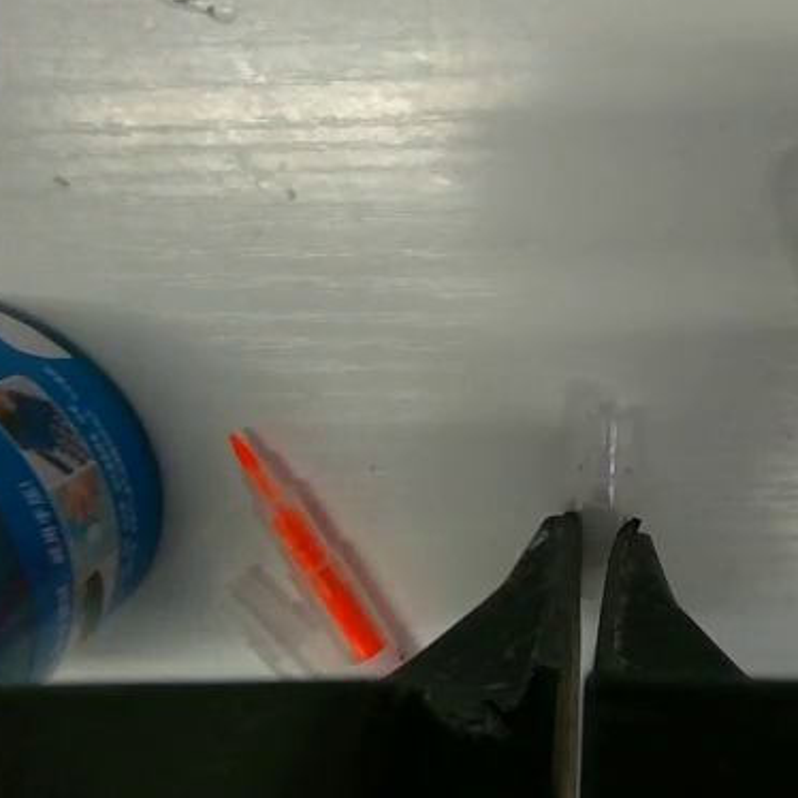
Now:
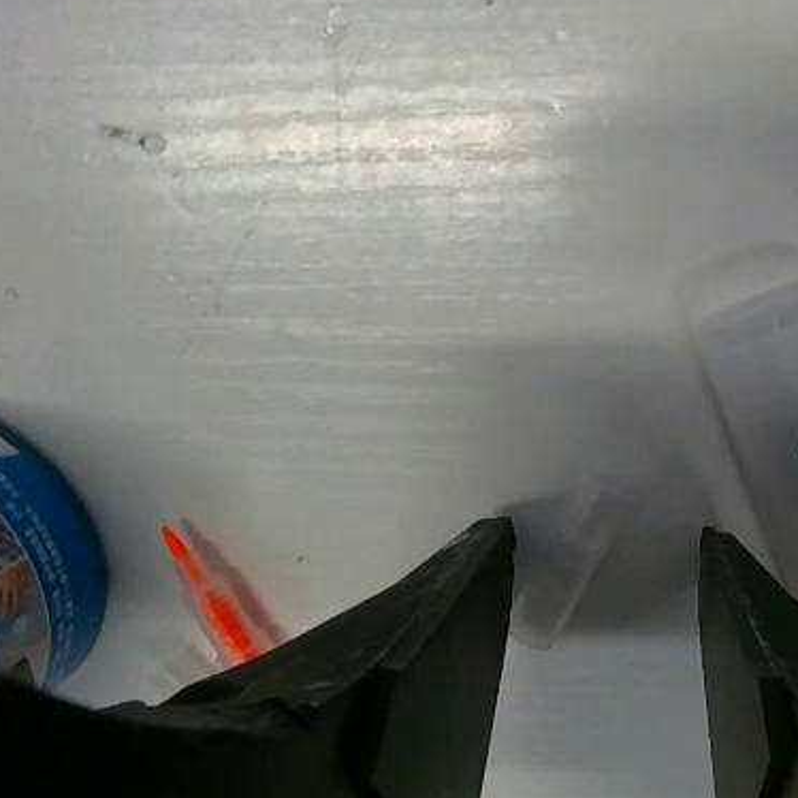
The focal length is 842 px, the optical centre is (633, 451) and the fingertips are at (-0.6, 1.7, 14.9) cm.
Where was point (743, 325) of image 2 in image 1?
out of view
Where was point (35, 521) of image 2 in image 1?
[97, 426]
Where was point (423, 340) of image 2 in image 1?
[508, 232]
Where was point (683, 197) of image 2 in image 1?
[784, 78]
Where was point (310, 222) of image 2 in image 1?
[392, 103]
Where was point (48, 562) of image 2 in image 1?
[113, 470]
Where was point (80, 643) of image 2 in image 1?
[140, 561]
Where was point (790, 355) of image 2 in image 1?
out of view
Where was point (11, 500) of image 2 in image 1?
[72, 402]
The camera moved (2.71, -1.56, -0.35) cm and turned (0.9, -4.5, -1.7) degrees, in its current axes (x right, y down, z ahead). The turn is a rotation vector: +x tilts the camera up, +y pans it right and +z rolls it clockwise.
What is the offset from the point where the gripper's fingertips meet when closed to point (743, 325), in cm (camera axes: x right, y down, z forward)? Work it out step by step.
In image 1: out of view, so can't triangulate
Estimated depth ≈ 12.9 cm
Right of the camera = (x − centre x) × depth / focal length = (743 − 633) × 12.9 / 842 = 1.7 cm
Down from the camera = (y − centre y) × depth / focal length = (325 − 451) × 12.9 / 842 = -1.9 cm
From the fingertips = (right, down, depth) − fingertips = (1.7, -1.9, 12.9) − (-0.6, 1.7, 14.9) = (2.3, -3.6, -2.0) cm
Would the fingertips close on that exact spot? no
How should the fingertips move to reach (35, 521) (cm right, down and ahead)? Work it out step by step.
In image 1: (97, 426)
Lens distortion: small
Without the rotation = (97, 426) rotated by (-0.9, 4.5, 1.7) degrees = (187, 426)
Disparity in x = 187 − 35 = 152 px
Pixels from centre = 187 − 633 = -446 px
Depth = (focal length × move right − pixels from centre × move ahead) / disparity = (842 × 2.71 − (-446) × (-0.35)) / 152 = (2281.82 − 156.1) / 152 = 2125.72 / 152 = 14.0 cm
Right of the camera = (x − centre x) × depth / focal length = (35 − 633) × 14.0 / 842 = -9.9 cm
Down from the camera = (y − centre y) × depth / focal length = (521 − 451) × 14.0 / 842 = 1.2 cm
From the fingertips = (right, down, depth) − fingertips = (-9.9, 1.2, 14.0) − (-0.6, 1.7, 14.9) = (-9.3, -0.5, -0.9) cm
Would the fingertips close on that exact spot? no
